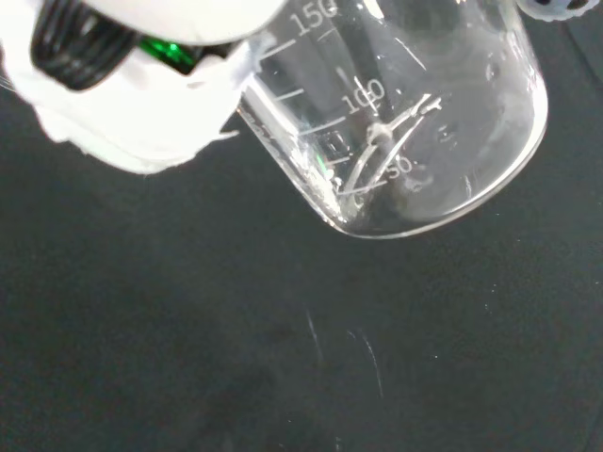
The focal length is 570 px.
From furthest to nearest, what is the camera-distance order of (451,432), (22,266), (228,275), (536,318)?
(536,318)
(451,432)
(228,275)
(22,266)

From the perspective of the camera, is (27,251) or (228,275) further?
(228,275)

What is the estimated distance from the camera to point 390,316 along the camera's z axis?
0.982 feet

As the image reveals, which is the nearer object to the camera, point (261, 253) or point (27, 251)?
point (27, 251)

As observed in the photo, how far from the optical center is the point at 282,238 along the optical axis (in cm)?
27.0

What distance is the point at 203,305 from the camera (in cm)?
24.4

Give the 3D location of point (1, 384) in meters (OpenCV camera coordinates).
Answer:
(-0.104, 0.054, 0.200)

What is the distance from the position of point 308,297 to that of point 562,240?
0.21 metres

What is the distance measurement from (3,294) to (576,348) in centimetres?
33.9

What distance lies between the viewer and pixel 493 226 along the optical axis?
354 millimetres

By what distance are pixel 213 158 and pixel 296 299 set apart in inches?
2.98

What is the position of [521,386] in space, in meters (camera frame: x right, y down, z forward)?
(0.130, 0.096, 0.347)

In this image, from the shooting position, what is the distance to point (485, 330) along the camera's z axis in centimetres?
33.7

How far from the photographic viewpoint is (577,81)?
1.410ft

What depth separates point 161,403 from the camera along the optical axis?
0.751 ft

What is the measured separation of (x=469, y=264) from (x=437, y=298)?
0.113 feet

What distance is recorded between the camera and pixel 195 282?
0.799 feet

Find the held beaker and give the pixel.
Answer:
[406,123]
